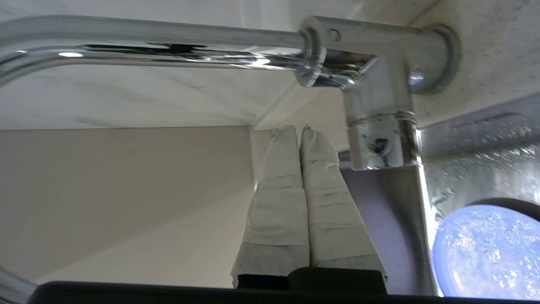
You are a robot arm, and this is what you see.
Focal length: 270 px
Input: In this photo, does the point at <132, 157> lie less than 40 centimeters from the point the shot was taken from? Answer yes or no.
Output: No.
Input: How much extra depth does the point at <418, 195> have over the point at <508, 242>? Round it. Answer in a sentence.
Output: It's 15 centimeters deeper.
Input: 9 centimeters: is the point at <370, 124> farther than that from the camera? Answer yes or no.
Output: Yes.
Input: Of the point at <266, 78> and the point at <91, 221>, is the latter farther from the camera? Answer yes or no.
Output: Yes.
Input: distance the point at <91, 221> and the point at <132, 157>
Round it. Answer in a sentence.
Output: They're about 14 centimeters apart.
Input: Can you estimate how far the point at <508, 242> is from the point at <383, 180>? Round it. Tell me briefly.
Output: Estimated: 19 centimeters.
